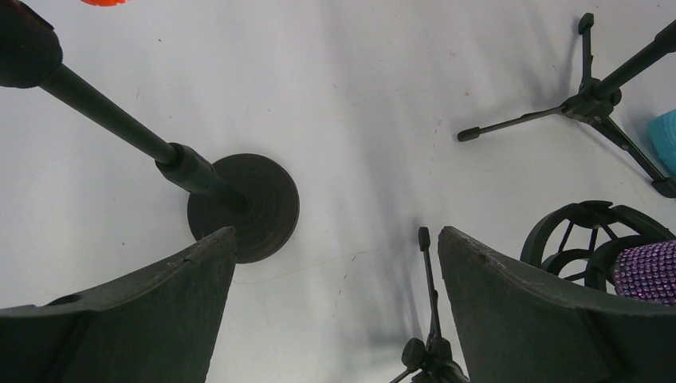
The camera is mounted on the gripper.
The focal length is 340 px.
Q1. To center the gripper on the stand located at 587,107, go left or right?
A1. right

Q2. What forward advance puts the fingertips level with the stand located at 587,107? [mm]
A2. 191 mm

